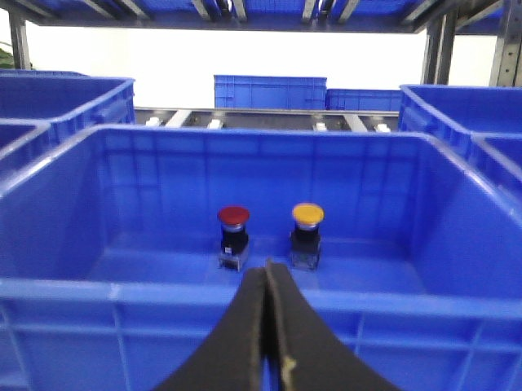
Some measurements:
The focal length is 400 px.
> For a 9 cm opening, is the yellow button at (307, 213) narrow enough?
yes
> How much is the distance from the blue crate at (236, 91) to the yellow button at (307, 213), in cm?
116.4 cm
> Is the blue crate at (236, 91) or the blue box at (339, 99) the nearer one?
the blue crate
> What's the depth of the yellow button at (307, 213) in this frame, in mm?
485 mm
